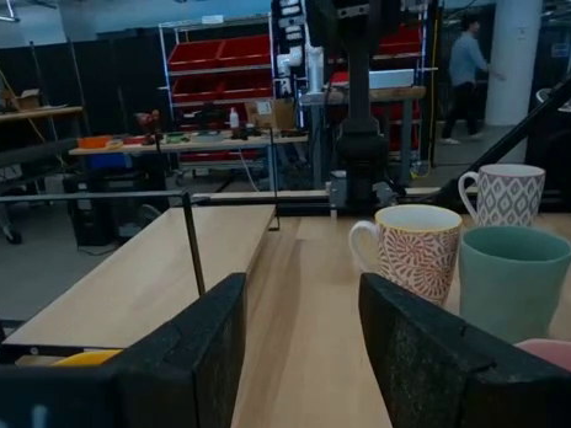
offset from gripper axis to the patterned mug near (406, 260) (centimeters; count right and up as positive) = 12, -11
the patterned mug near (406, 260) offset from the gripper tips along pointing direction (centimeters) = 26
